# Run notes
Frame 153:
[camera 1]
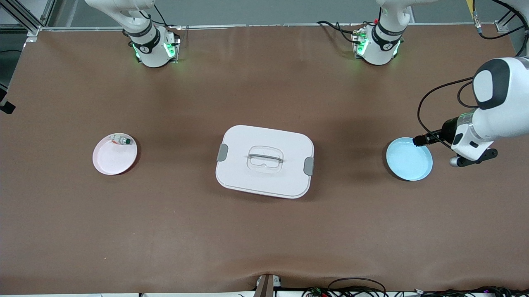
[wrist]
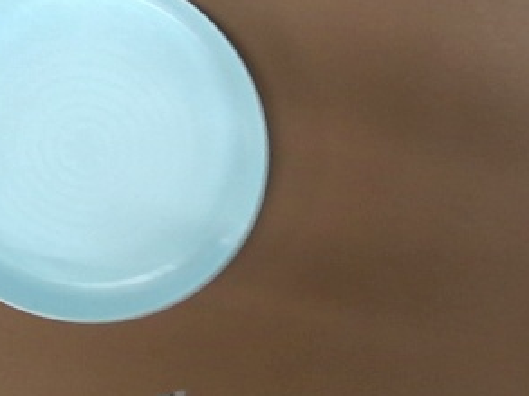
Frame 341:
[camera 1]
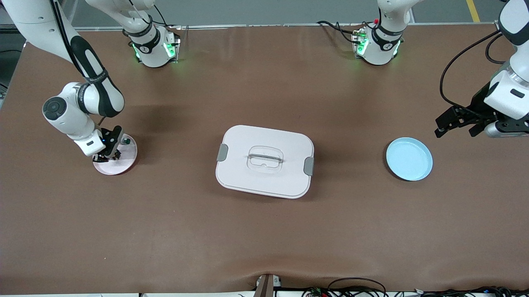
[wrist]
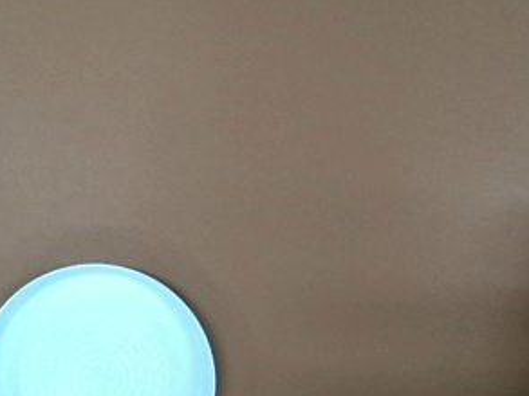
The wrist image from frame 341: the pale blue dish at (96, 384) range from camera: 54 centimetres
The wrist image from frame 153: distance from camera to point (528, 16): 36 centimetres
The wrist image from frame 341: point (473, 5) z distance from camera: 58 centimetres
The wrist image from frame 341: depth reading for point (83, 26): 56 centimetres
